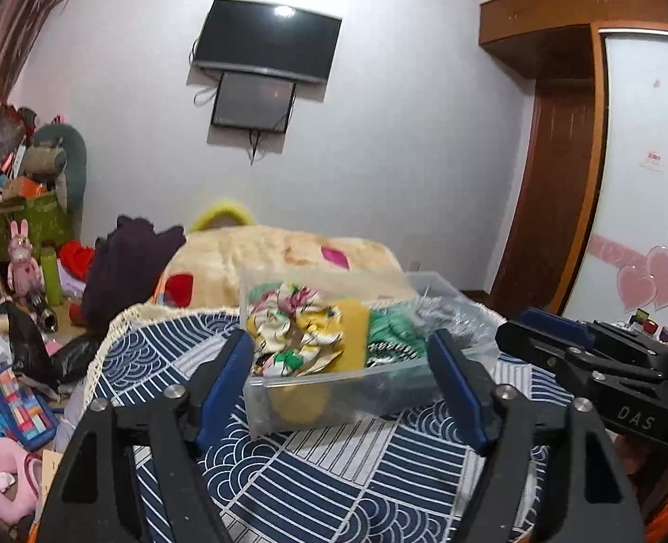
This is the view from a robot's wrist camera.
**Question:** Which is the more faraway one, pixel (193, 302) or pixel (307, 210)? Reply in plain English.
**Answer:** Comparing pixel (193, 302) with pixel (307, 210), the object at greater depth is pixel (307, 210).

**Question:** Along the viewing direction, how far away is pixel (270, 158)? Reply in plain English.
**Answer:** Pixel (270, 158) has a depth from the camera of 1.45 m.

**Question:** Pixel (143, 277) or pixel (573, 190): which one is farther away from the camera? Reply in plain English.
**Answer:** Comparing pixel (143, 277) with pixel (573, 190), the object at greater depth is pixel (573, 190).

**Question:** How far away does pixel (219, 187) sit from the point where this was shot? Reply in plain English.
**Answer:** From the viewpoint of this photo, pixel (219, 187) is 1.42 m away.

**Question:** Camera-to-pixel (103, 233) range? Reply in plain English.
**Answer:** The distance between the lens and pixel (103, 233) is 1.28 m.

